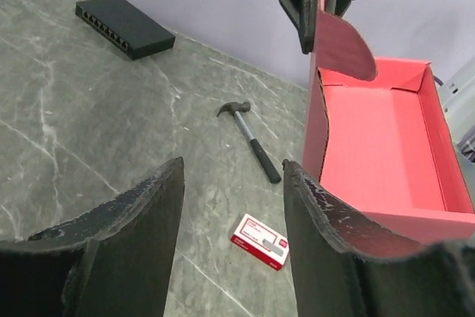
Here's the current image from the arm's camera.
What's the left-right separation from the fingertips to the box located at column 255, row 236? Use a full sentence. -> The lateral move that lines the hand up with the box located at column 255, row 236 is 1.4 centimeters right.
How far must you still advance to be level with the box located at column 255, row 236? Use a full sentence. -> The forward offset of the box located at column 255, row 236 from the gripper's fingertips along the gripper's pointing direction is 9.5 centimeters.
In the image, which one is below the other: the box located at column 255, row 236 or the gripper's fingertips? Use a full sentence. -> In the image, the box located at column 255, row 236 is below the gripper's fingertips.
